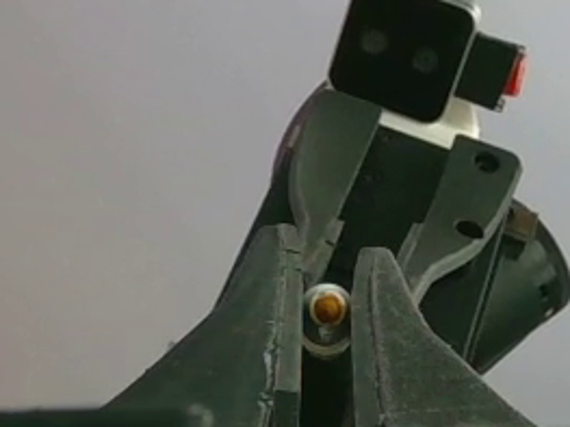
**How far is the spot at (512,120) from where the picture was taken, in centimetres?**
87.6

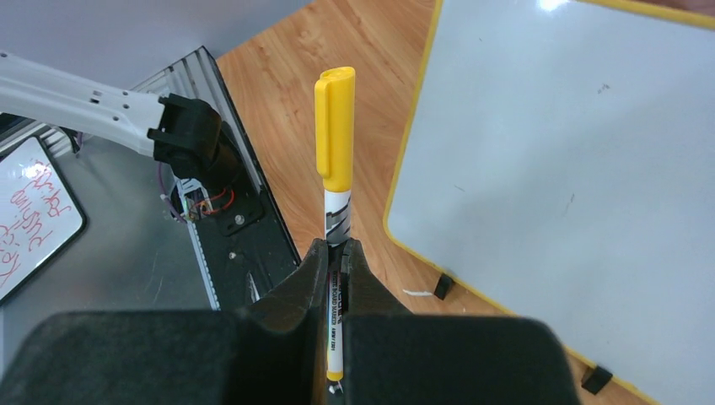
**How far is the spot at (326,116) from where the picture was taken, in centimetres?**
11.5

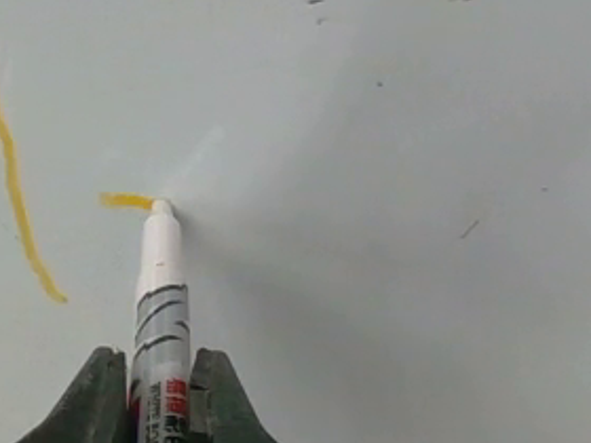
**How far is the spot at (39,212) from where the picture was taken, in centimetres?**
19.9

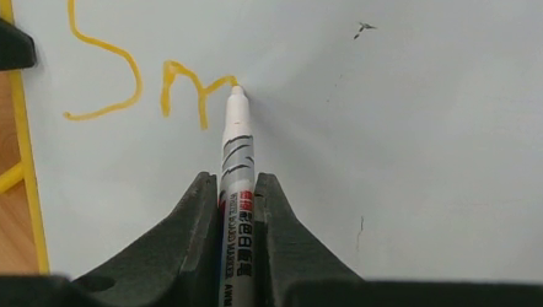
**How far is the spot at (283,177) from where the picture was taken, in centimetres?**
21.3

